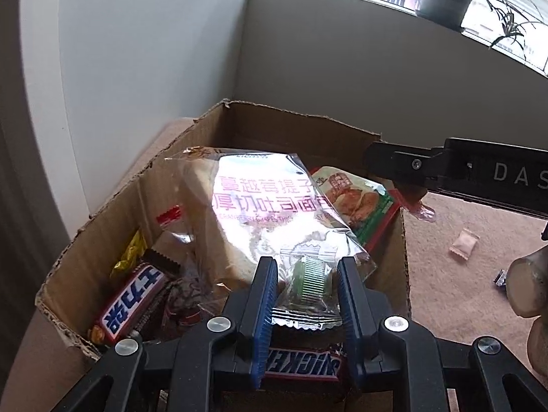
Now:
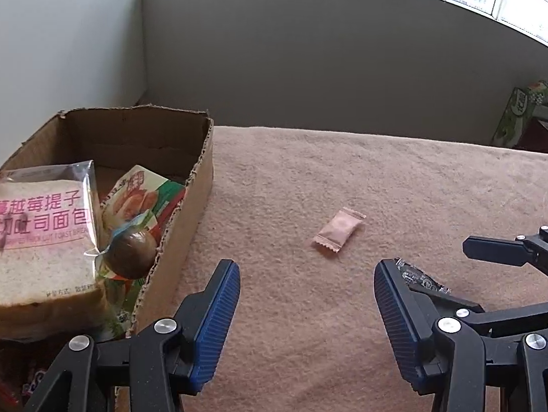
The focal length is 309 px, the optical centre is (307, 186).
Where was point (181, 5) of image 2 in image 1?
[284, 23]
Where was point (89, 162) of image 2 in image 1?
[295, 156]
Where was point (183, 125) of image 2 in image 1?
[355, 141]
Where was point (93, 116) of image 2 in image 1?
[262, 113]
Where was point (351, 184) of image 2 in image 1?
[464, 212]
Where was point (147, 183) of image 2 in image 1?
[356, 184]
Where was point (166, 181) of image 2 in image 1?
[378, 185]
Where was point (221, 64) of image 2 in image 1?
[312, 86]
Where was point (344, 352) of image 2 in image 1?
[483, 329]
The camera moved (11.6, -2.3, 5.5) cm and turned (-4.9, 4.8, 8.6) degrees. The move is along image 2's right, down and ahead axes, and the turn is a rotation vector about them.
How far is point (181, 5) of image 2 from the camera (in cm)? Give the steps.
Same point in image 1: (284, 23)
Lens distortion: too large to triangulate
Depth ≈ 57.8 cm
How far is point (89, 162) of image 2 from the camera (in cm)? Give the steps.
Same point in image 1: (295, 156)
Lens distortion: too large to triangulate
Depth ≈ 17.2 cm
